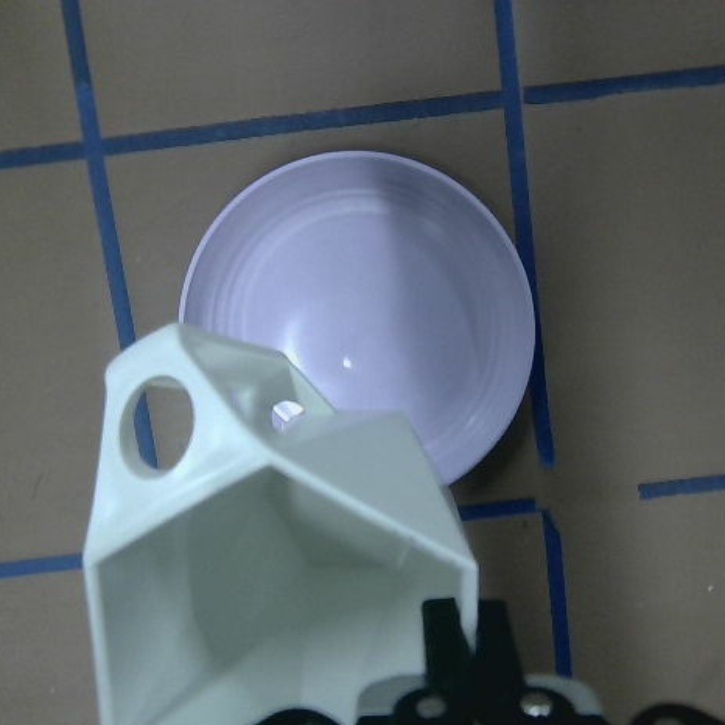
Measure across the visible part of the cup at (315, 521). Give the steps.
Physical size: about 8.2 cm
Opposite edges: (85, 546), (453, 507)
Size in pixels = sqrt((453 - 85)^2 + (546 - 507)^2) = 370 px
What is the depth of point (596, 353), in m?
0.43
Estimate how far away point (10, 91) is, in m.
0.40
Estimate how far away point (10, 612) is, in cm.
44.8
